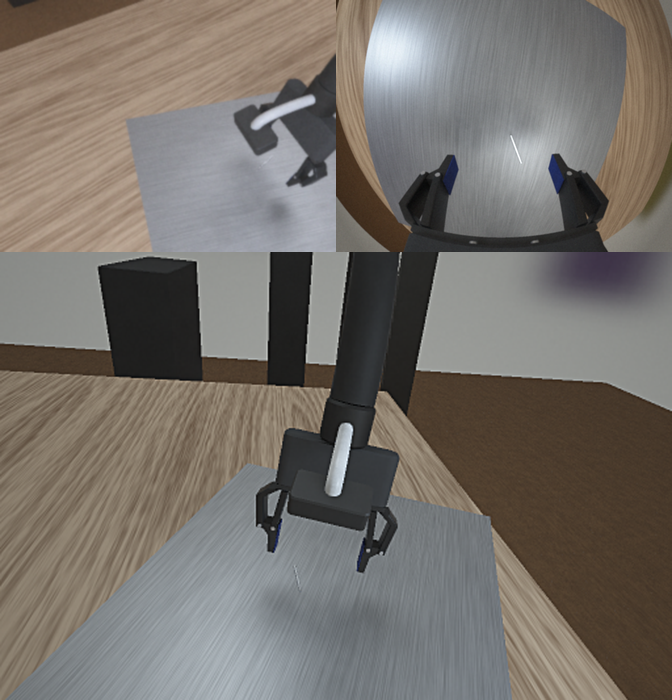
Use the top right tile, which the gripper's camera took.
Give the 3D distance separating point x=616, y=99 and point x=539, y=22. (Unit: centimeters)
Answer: 17.4 centimeters.
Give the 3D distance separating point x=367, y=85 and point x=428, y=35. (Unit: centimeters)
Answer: 12.3 centimeters.
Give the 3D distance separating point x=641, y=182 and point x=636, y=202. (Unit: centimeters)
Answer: 17.5 centimeters.
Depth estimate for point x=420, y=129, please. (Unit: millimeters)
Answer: 157 millimeters.
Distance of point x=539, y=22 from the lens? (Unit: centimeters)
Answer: 13.4 centimeters.
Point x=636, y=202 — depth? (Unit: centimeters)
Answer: 33.2 centimeters.
